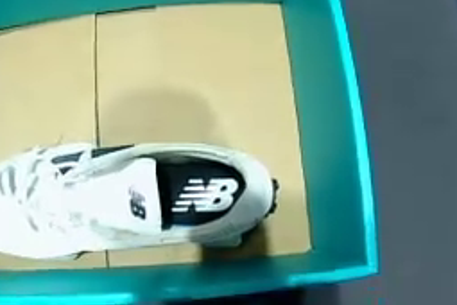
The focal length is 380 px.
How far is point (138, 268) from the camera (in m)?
0.365
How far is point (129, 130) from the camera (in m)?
0.380
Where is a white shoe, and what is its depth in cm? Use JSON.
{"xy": [117, 196], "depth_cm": 27.8}
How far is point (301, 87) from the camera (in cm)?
36.9
